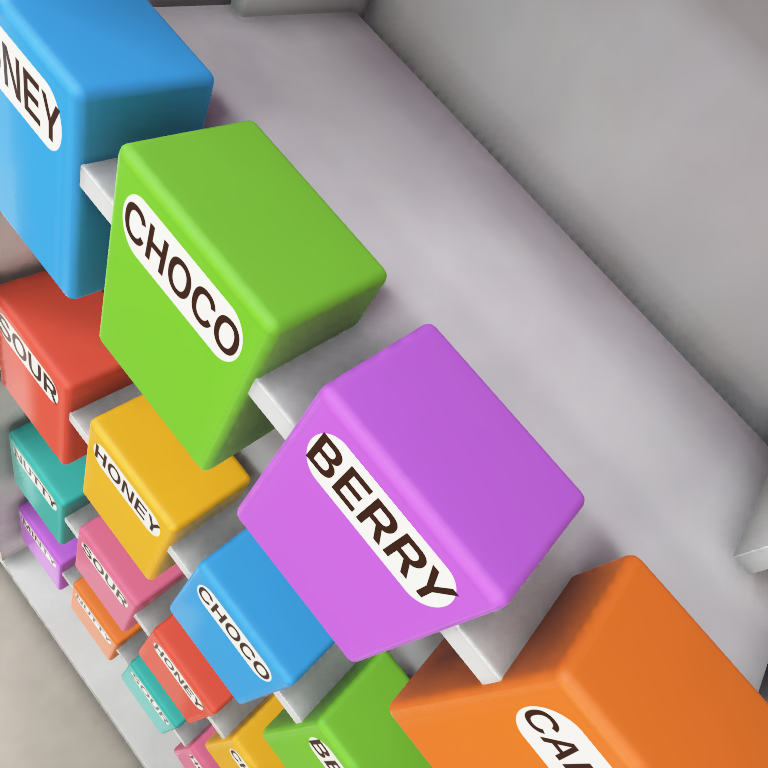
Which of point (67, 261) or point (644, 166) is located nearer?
point (67, 261)

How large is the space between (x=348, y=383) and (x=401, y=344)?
54 mm

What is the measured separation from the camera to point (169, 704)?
1.184 metres

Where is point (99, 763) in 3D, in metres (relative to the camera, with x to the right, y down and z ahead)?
(-0.670, 0.894, 1.407)

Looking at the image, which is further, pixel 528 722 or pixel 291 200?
pixel 291 200

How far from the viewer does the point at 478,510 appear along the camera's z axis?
0.343 m

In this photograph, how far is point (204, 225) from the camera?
36.3 centimetres

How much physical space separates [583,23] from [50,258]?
1.771ft

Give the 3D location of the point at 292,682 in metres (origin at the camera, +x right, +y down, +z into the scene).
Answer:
(-0.094, 0.306, 0.612)

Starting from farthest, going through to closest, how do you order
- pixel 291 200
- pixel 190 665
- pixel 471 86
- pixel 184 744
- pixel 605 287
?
pixel 184 744 → pixel 190 665 → pixel 471 86 → pixel 605 287 → pixel 291 200

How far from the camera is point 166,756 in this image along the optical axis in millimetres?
1427

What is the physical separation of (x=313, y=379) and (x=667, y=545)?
0.313 meters

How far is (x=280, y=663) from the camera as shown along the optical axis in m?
0.614

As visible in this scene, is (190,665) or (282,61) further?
(190,665)

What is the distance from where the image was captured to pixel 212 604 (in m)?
0.654

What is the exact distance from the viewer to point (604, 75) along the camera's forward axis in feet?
1.908

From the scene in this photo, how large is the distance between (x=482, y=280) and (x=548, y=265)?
10.1 cm

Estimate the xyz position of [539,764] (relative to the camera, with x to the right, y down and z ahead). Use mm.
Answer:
(94, 231, 363)

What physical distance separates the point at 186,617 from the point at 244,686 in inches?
4.41

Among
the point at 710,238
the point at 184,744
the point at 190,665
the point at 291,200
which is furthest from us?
the point at 184,744

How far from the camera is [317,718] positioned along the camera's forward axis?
611mm

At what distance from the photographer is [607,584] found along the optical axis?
36.5 centimetres

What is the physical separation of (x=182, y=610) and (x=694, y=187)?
2.447 feet
